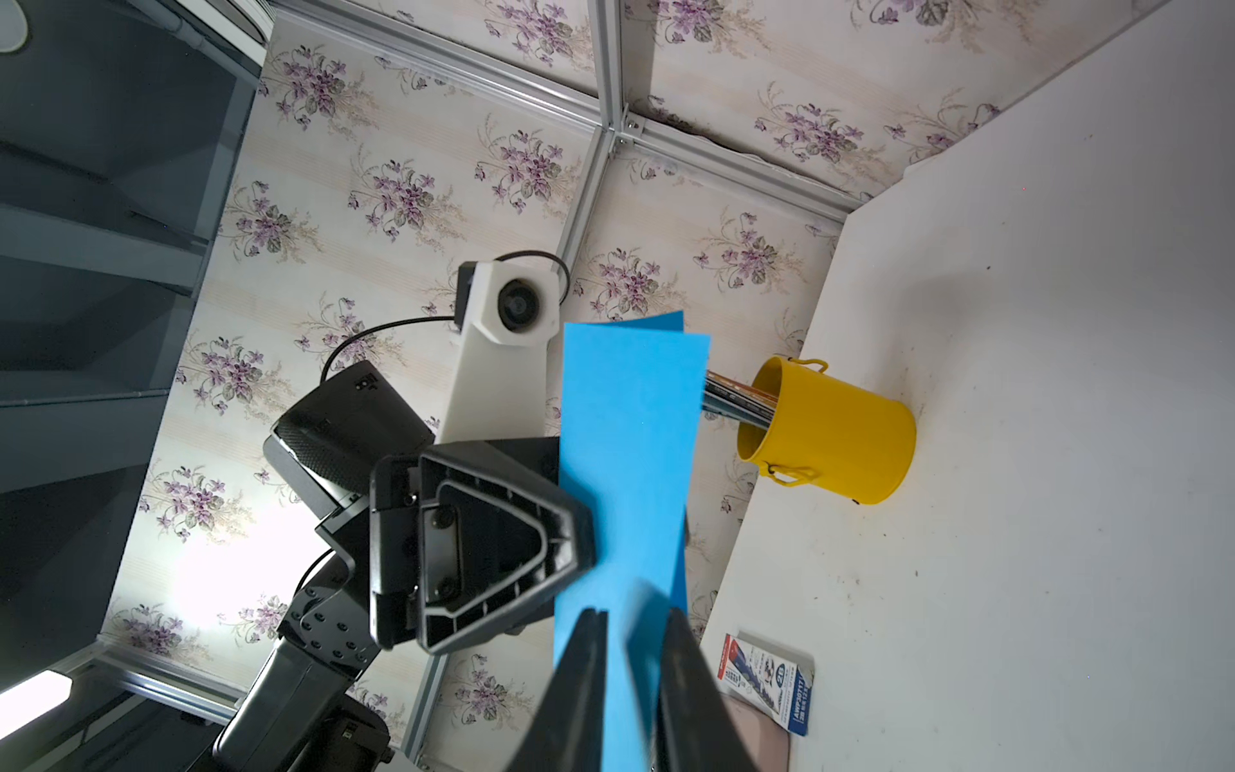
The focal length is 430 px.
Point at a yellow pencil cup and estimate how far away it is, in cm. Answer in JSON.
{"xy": [838, 441], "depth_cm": 34.9}
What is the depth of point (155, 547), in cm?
71.3
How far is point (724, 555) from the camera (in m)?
0.710
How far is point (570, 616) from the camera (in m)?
0.120
